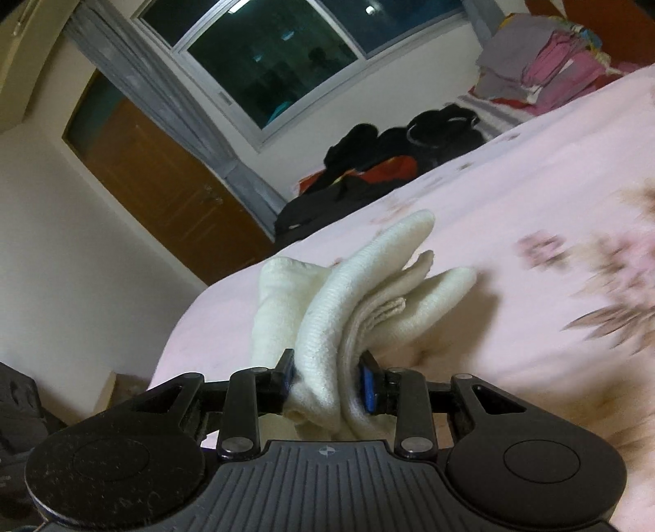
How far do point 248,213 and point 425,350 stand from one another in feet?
6.58

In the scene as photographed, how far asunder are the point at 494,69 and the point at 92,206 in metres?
2.95

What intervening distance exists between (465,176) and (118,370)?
2290 millimetres

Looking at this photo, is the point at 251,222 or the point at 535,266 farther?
the point at 251,222

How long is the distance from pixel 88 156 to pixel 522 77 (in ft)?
9.81

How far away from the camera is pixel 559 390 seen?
0.16 m

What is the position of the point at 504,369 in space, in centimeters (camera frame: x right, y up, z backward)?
(13.8, -6.7, -19.9)

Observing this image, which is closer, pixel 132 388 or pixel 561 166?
pixel 561 166

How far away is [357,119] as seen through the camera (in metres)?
1.68

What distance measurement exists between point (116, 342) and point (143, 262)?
2.435ft

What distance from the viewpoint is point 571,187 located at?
0.25 metres

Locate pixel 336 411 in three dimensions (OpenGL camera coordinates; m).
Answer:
(0.004, -0.049, -0.109)

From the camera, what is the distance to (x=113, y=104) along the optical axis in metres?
1.57

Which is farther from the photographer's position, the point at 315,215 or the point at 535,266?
the point at 315,215

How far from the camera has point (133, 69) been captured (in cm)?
129.9

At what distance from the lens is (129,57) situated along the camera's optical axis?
1.25 m

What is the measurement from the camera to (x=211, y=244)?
2323 millimetres

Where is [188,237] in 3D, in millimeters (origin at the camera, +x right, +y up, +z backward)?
(-1109, 367, -2299)

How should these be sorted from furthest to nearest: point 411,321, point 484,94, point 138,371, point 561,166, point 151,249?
point 151,249, point 138,371, point 484,94, point 561,166, point 411,321

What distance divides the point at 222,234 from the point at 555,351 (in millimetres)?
2326

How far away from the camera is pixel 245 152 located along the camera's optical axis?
1.86 metres

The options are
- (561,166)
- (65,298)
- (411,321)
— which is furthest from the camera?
(65,298)

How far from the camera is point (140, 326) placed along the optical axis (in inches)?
80.42
